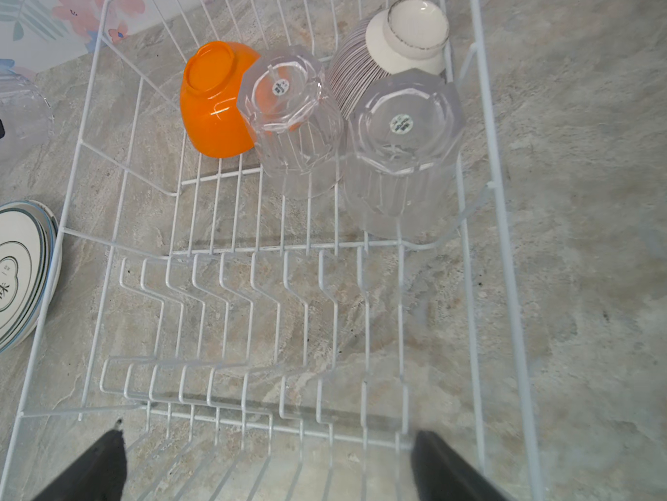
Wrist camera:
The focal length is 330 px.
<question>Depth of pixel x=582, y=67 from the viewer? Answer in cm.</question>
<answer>It's 32.7 cm away.</answer>
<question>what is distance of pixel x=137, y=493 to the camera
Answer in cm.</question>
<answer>That's 27.9 cm.</answer>
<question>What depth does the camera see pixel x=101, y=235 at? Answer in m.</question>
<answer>0.373 m, roughly.</answer>
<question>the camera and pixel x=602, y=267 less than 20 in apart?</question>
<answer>yes</answer>
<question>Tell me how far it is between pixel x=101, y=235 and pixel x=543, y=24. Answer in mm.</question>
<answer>Approximately 514 mm.</answer>
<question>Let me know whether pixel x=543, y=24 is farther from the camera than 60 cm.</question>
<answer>no</answer>
